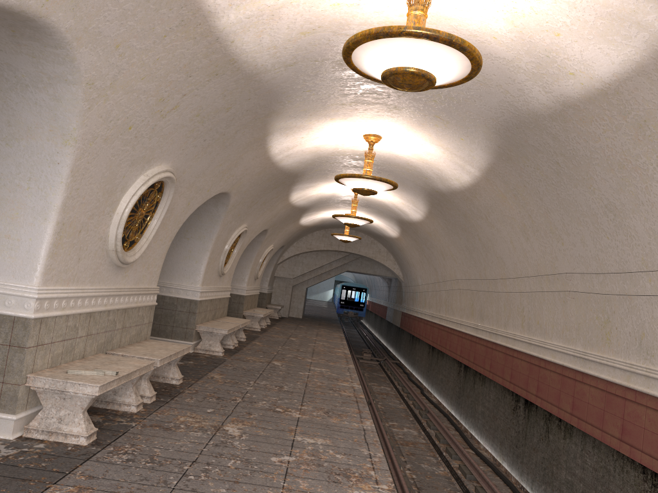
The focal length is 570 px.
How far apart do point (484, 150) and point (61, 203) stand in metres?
5.25

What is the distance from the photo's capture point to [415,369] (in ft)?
63.4

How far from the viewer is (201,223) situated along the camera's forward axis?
10390 millimetres

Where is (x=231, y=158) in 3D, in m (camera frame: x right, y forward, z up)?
(-1.36, 7.93, 1.23)

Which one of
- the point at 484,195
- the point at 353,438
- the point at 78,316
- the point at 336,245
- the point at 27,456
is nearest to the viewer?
the point at 27,456

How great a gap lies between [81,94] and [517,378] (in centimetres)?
772

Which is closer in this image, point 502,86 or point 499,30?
point 499,30

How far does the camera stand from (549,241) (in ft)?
25.1

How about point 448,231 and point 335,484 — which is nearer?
point 335,484

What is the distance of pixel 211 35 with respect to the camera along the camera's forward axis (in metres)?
4.65

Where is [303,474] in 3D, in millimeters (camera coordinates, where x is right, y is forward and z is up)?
(-210, 4722, -1888)

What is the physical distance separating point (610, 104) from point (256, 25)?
121 inches

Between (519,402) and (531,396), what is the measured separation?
77cm

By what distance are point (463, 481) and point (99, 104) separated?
7303mm

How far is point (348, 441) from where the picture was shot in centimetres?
592

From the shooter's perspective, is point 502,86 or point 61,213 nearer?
point 61,213

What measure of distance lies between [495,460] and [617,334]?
14.7 feet

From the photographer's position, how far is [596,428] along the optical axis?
6.45 meters

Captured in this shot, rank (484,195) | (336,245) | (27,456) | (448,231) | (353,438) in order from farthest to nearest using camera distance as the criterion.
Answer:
(336,245), (448,231), (484,195), (353,438), (27,456)

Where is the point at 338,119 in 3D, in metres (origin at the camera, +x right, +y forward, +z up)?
(0.13, 8.10, 1.81)

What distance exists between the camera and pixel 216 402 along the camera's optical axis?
6.86 metres

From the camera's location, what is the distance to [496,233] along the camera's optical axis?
31.6 feet

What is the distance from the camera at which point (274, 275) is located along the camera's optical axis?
24095 mm
